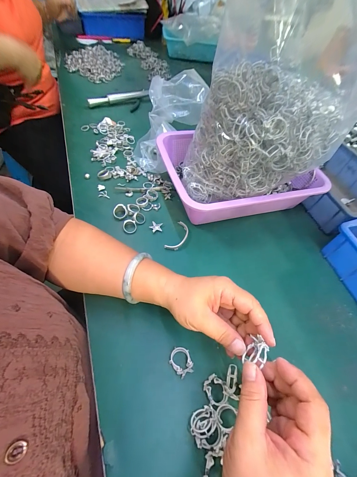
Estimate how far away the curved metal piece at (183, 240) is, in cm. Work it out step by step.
Opposite edges: (184, 223), (168, 250)
Actual size ≈ 5.6 cm
Size in the image = sqrt((184 - 168)^2 + (250 - 223)^2) = 31 px
Focal length ≈ 210 px
Depth = focal length * actual size / size in the image = 210 * 5.6 / 31 = 37.9 cm
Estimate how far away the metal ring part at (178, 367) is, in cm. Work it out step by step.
Opposite edges: (174, 347), (191, 372)
Actual size ≈ 3.8 cm
Size in the image = sqrt((191 - 174)^2 + (372 - 347)^2) = 30 px
Depth = focal length * actual size / size in the image = 210 * 3.8 / 30 = 26.6 cm
